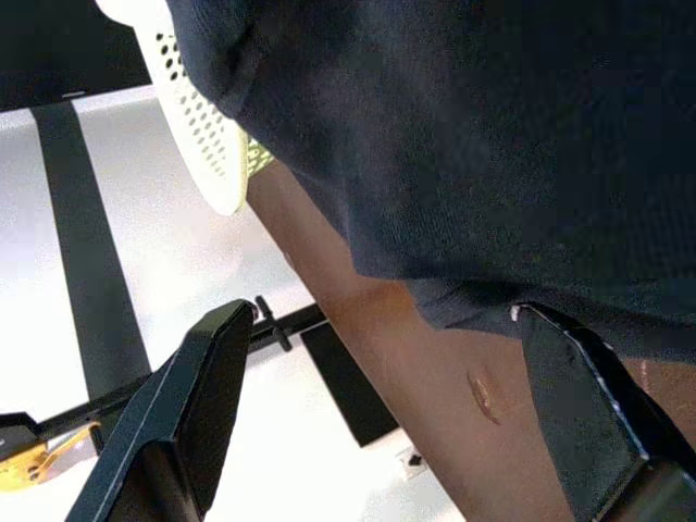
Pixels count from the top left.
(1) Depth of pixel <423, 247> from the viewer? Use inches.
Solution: 4.4 in
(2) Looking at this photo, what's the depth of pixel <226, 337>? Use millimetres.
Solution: 88 mm
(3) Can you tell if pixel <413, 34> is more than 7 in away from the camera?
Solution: no
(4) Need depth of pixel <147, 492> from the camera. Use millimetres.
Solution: 65 mm
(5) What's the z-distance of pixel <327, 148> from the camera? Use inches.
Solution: 4.5 in
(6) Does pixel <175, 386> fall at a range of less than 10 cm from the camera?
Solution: yes
